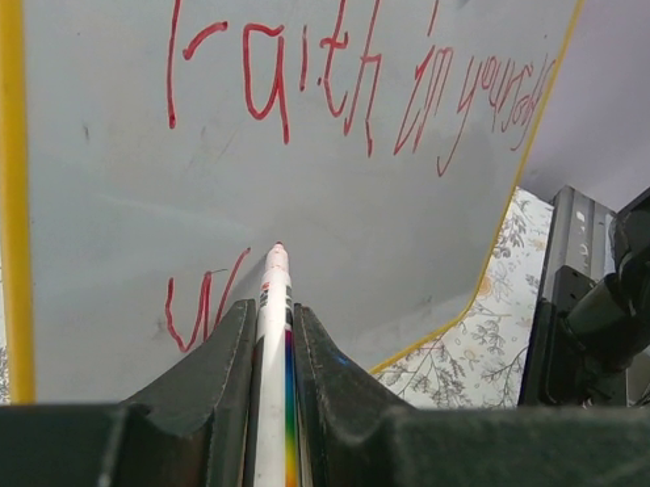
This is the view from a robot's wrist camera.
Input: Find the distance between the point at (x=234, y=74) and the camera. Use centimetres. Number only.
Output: 16.0
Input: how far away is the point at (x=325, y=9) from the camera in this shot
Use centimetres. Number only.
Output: 17.8
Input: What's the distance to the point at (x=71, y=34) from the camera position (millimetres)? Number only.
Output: 115
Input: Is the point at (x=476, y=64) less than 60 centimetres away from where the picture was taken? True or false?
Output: True
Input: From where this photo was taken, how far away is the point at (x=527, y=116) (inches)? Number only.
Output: 14.0
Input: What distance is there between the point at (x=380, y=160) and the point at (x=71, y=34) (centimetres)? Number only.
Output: 15.3
